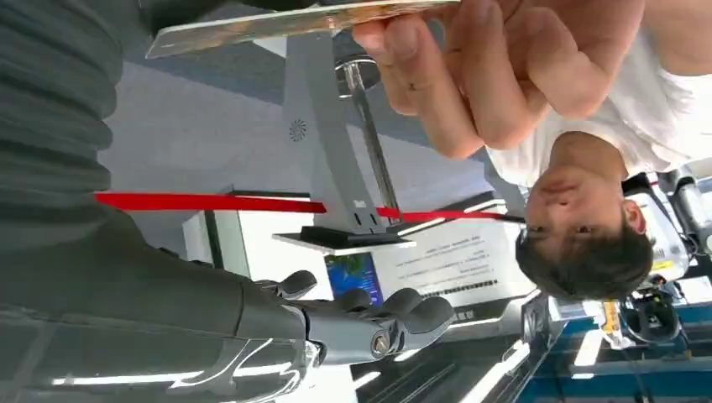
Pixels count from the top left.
Pixel (681, 180) sits 1.60 metres from the camera.
The distance of pixel (610, 308) from pixel (644, 327) is about 0.16 metres.
The real-world distance between pixel (681, 180) and pixel (667, 290) is approximately 0.49 metres.
Seen from the camera, pixel (644, 327) lies at a depth of 1.60 metres.
Looking through the camera, pixel (610, 308) is about 1.61 metres away.
A string stretched from pixel (671, 265) to pixel (515, 206) would measure 1.76 metres.
